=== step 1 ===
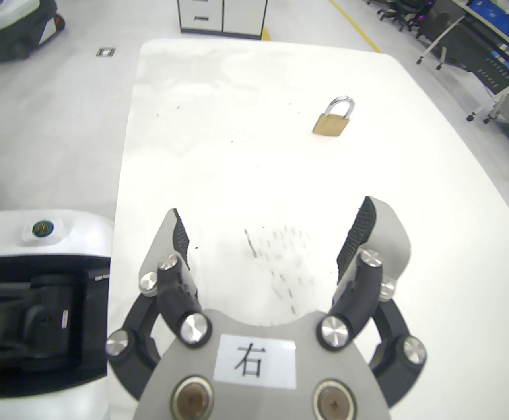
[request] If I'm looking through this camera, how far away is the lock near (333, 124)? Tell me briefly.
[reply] 285 millimetres, roughly.
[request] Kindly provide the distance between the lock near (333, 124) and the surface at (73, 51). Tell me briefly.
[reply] roughly 2405 millimetres
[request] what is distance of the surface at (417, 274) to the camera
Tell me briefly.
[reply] Maybe 212 millimetres.
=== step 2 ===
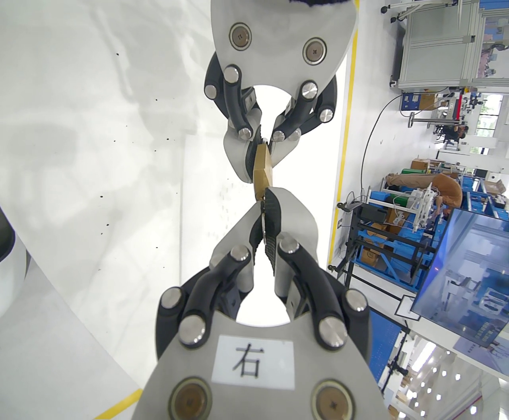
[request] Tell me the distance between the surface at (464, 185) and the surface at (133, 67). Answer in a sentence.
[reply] The distance is about 7954 millimetres.
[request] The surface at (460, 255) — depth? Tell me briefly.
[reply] Close to 1757 millimetres.
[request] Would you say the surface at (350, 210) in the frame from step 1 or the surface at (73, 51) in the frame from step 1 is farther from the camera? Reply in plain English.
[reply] The surface at (73, 51) in the frame from step 1, by depth.
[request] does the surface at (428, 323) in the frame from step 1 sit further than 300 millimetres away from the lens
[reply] Nope
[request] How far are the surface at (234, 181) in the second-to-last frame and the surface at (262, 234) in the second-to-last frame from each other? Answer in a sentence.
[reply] The distance is about 77 millimetres.
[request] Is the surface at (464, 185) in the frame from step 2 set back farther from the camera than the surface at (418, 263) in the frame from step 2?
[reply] Yep
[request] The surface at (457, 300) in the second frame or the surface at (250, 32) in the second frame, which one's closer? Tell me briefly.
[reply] Going with the surface at (250, 32) in the second frame.
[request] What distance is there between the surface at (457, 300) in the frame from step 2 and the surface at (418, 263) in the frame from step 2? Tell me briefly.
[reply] Best guess: 496 millimetres.
